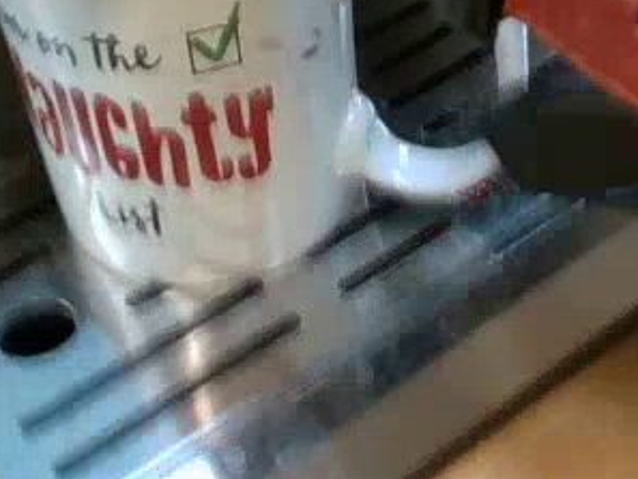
Report the depth value at the white mug at pixel (172, 76). No need to be exact.
=> I'd estimate 11 in.
What's the z-distance of the surface at (340, 160) from the camera? No need to be exact.
=> Its depth is about 13 in.
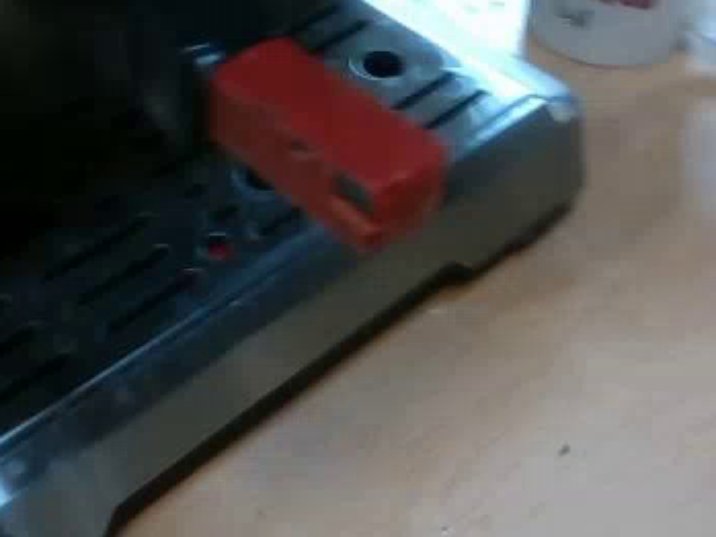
Report the depth value at the pale wooden table at pixel (657, 417). No need to be exact.
=> I'd estimate 17 in.
What's the z-distance of the red block at pixel (329, 140) from the camera? No need to be exact.
=> Its depth is about 9 in.
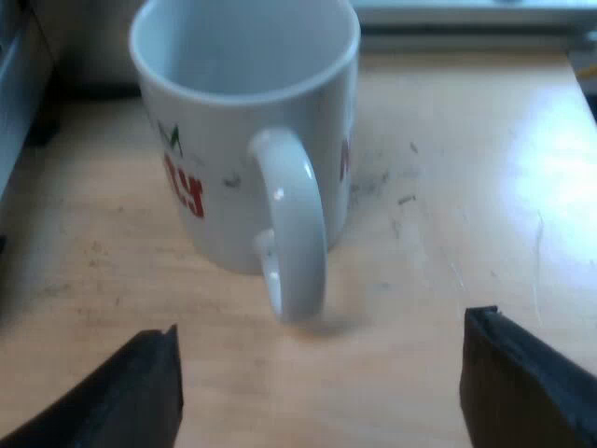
Report the depth value at the white mug at pixel (238, 131). No need to be exact.
=> I'd estimate 7 in.
What's the z-distance of the surface at (462, 132) from the camera? No need to be exact.
=> Its depth is about 12 in.
